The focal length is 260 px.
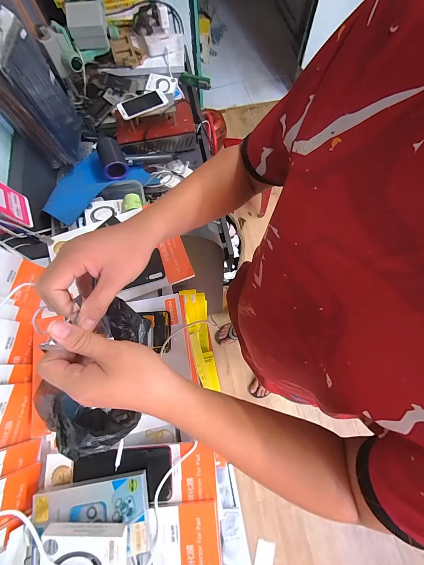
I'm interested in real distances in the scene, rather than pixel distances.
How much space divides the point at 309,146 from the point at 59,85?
0.87 metres

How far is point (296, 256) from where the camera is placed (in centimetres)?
27.5

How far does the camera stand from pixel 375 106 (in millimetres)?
201

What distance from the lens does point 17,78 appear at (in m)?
0.60

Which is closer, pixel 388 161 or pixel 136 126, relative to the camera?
pixel 388 161

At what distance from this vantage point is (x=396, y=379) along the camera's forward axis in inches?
7.71

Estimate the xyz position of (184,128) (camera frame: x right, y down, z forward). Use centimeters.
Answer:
(-9.5, -53.0, 87.7)

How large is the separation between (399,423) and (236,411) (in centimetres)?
15.2

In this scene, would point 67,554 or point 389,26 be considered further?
point 67,554

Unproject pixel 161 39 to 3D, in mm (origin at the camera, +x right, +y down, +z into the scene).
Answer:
(-186, -891, 927)

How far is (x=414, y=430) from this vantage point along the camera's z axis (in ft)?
0.64

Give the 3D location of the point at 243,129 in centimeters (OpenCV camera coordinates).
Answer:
(24.3, -119.6, 199.1)

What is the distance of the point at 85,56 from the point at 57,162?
0.45 m

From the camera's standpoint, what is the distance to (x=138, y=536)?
36.5cm

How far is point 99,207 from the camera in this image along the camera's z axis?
696 mm

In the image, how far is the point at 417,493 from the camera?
0.720 ft

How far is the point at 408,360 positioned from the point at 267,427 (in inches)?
6.79

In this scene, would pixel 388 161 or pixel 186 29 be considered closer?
pixel 388 161

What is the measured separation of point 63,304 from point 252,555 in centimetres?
144.9

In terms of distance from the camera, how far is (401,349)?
191 millimetres

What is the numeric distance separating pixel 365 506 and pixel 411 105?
1.191 ft

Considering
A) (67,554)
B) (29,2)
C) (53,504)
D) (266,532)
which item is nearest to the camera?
(67,554)

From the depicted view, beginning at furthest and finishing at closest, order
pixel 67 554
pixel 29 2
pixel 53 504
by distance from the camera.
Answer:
pixel 29 2, pixel 53 504, pixel 67 554
